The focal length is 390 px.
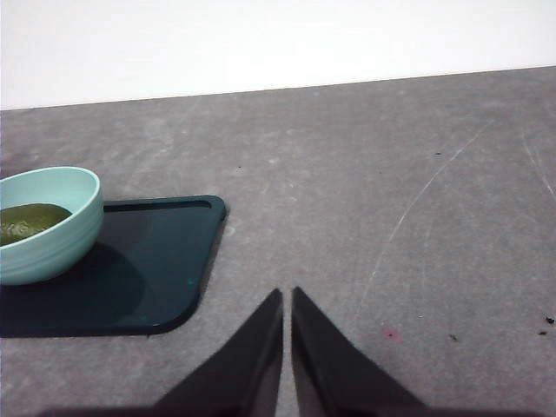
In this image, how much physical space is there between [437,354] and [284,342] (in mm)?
91

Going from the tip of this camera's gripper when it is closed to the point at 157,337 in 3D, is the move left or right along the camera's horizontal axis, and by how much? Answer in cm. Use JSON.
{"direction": "left", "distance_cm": 8.5}

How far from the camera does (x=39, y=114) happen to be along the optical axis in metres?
0.687

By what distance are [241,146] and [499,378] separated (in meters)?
0.375

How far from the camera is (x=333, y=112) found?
0.565 meters

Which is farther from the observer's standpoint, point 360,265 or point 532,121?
point 532,121

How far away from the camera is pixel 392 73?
66.0 cm

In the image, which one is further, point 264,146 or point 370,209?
point 264,146

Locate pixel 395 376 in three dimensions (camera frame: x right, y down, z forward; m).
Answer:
(0.062, 0.095, 0.222)

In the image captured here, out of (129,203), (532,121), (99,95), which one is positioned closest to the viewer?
(129,203)

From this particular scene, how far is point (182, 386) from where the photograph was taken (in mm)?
73

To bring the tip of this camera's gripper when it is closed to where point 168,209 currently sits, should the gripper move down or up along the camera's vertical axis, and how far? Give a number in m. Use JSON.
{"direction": "up", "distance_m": 0.027}

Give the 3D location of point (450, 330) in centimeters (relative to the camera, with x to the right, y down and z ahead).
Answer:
(10.2, 7.6, 24.3)

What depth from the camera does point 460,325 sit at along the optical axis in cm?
24.6

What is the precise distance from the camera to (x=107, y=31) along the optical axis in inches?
25.50

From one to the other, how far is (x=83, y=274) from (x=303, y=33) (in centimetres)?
49.8

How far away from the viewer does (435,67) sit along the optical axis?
2.135 feet

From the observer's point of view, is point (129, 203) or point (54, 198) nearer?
point (54, 198)

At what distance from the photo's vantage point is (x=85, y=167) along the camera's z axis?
1.608 ft

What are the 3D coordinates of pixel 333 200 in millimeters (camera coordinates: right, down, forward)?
(46, -7, 376)

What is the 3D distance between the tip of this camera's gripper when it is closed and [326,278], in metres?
0.172

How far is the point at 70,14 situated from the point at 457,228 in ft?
2.189

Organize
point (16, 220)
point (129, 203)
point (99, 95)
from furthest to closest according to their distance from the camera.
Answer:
point (99, 95) → point (129, 203) → point (16, 220)

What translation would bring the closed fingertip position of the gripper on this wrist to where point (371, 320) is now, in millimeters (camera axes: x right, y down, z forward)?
(55, 44, 132)

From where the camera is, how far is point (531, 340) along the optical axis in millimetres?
232

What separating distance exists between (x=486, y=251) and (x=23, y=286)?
361mm

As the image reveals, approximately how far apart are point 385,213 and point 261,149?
0.193 meters
